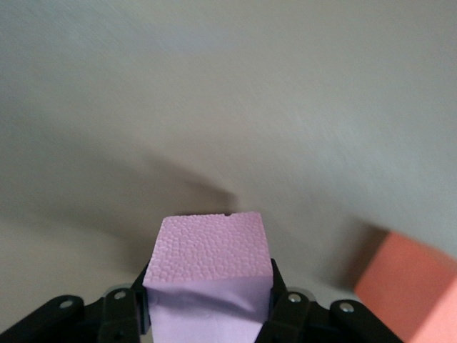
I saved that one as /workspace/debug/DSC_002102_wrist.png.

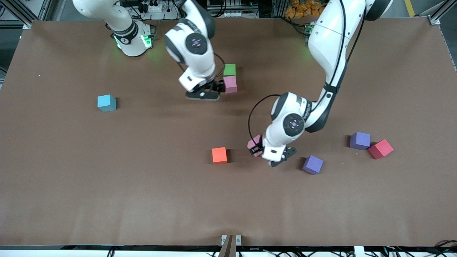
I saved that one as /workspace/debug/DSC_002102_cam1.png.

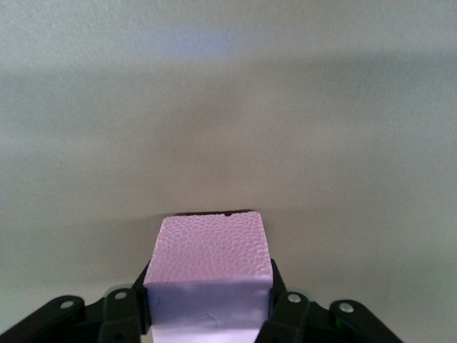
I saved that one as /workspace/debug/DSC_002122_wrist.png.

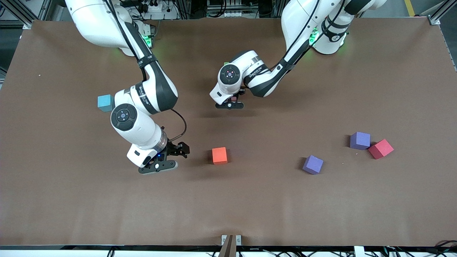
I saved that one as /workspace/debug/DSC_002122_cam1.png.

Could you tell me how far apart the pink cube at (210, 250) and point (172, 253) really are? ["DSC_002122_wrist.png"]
That's roughly 0.019 meters.
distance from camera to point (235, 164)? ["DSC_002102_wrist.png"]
It's about 0.186 meters away.
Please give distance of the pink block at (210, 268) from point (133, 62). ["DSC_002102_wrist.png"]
Roughly 0.123 meters in a straight line.
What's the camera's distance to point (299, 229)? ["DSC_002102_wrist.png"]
Looks like 0.206 meters.
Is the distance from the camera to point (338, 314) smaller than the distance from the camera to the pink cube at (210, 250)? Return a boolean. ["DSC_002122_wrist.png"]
True
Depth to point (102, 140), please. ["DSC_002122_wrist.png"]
Depth: 0.151 meters.
